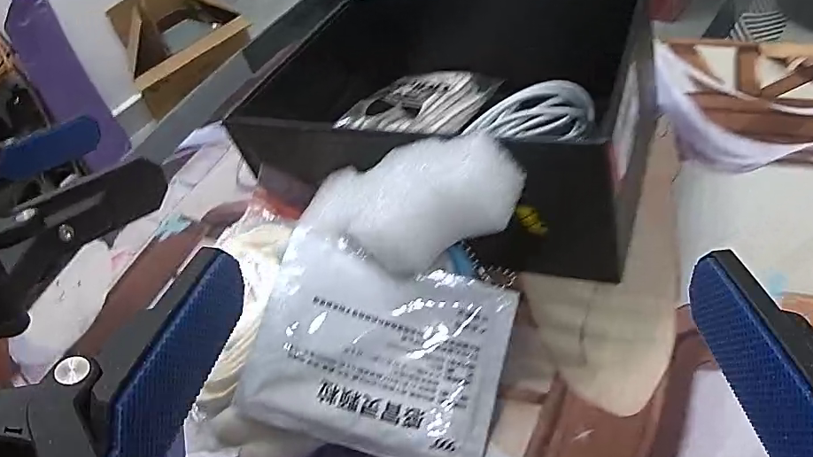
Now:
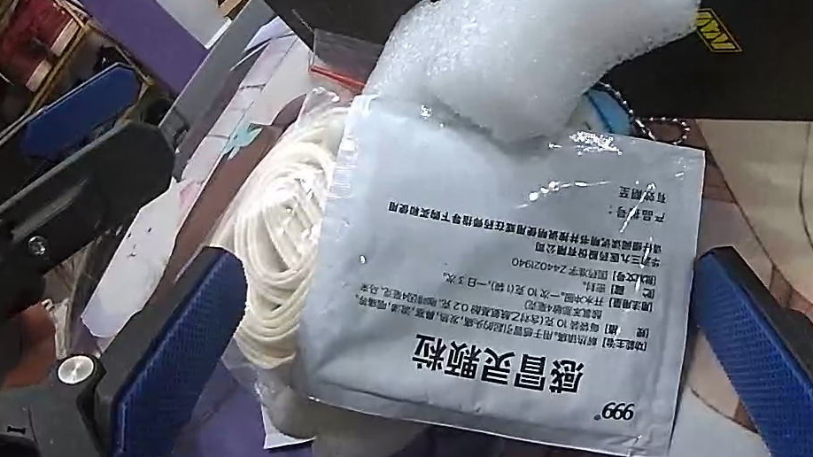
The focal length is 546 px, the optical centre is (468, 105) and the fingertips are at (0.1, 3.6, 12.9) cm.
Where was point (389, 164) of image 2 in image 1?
[316, 273]
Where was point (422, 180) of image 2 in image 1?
[337, 286]
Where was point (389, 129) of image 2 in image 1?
[317, 251]
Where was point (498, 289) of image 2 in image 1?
[375, 359]
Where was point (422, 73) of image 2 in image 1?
[346, 223]
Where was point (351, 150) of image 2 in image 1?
[292, 260]
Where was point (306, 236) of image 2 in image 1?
[251, 309]
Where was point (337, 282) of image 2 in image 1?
[274, 342]
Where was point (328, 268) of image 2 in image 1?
[269, 332]
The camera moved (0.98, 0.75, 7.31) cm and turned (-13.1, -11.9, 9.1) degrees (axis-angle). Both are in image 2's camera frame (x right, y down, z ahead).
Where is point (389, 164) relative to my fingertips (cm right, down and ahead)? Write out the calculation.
Same point in image 1: (316, 273)
Lens distortion: too large to triangulate
Depth by eye ≈ 11.2 cm
Right of the camera = (x − centre x) × depth / focal length = (389 − 468) × 11.2 / 546 = -1.6 cm
Down from the camera = (y − centre y) × depth / focal length = (164 − 105) × 11.2 / 546 = 1.2 cm
Offset = (right, down, depth) − fingertips = (-1.6, 1.2, 11.2) − (0.1, 3.6, 12.9) = (-1.7, -2.4, -1.7) cm
Between the fingers? no
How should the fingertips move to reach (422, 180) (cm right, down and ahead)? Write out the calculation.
Same point in image 1: (337, 286)
Lens distortion: too large to triangulate
Depth by eye ≈ 11.0 cm
Right of the camera = (x − centre x) × depth / focal length = (422 − 468) × 11.0 / 546 = -0.9 cm
Down from the camera = (y − centre y) × depth / focal length = (180 − 105) × 11.0 / 546 = 1.5 cm
Offset = (right, down, depth) − fingertips = (-0.9, 1.5, 11.0) − (0.1, 3.6, 12.9) = (-1.0, -2.1, -1.9) cm
Between the fingers? no
